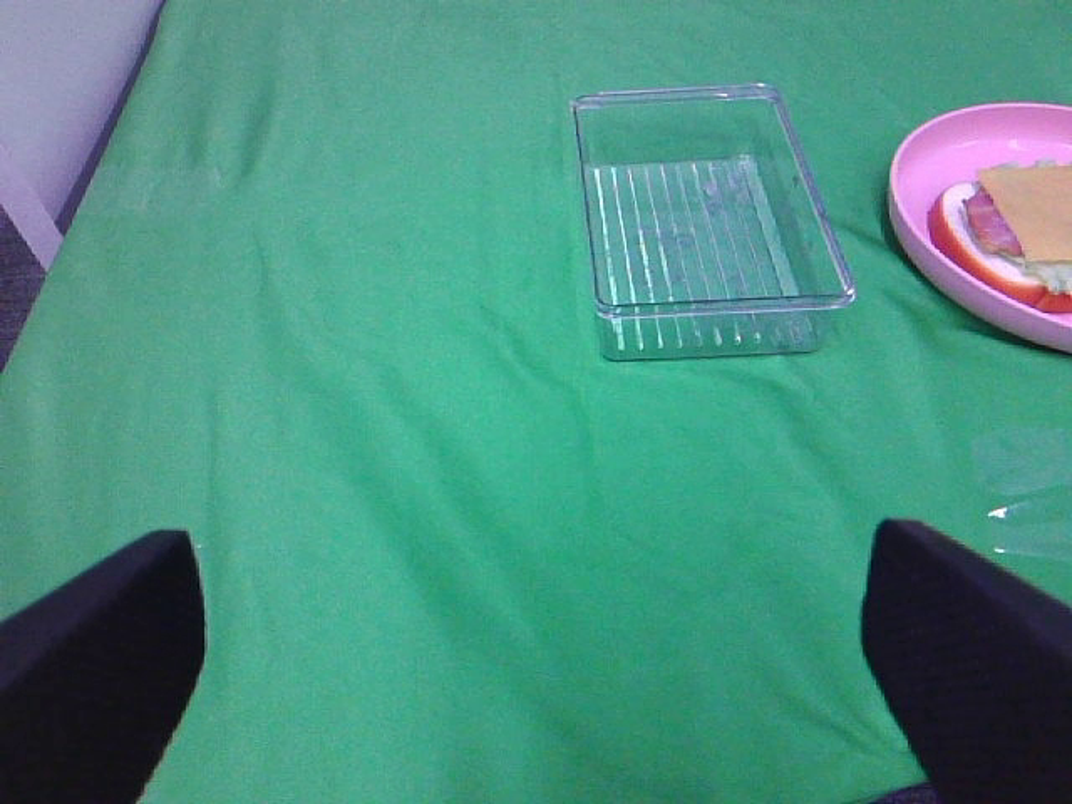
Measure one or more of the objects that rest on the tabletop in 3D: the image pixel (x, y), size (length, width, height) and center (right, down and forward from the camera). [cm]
clear plastic container: [711, 235]; [19.5, 12.9, 4.5]; [9.6, -11.2, 49.4] cm

